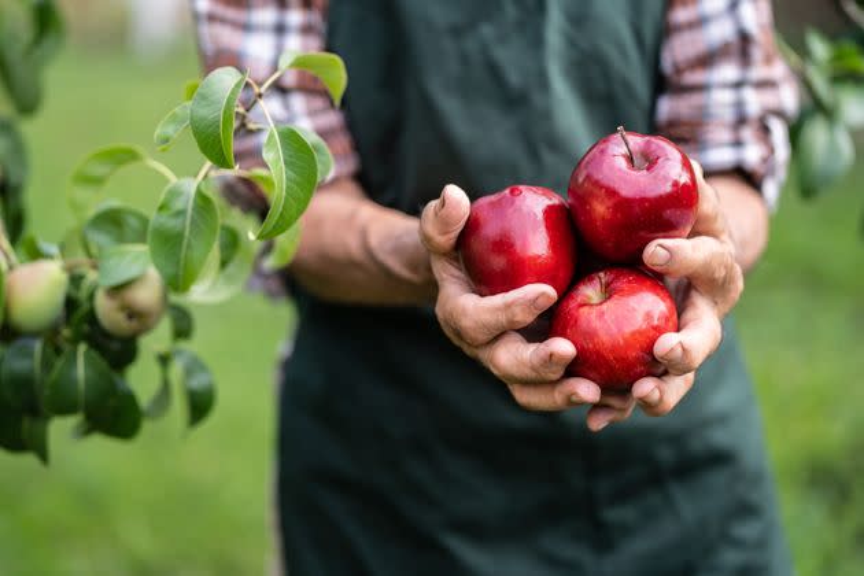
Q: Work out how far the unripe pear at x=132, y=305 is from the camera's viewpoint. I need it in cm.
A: 111.1 cm.
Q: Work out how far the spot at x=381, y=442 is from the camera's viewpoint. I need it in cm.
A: 132.4 cm.
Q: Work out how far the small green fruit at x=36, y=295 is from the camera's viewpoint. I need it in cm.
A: 109.5 cm.
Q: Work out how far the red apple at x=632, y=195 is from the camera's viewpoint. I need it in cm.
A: 103.5 cm.
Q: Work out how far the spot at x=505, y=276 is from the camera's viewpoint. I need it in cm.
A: 105.9 cm.
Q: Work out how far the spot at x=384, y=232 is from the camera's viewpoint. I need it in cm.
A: 120.0 cm.
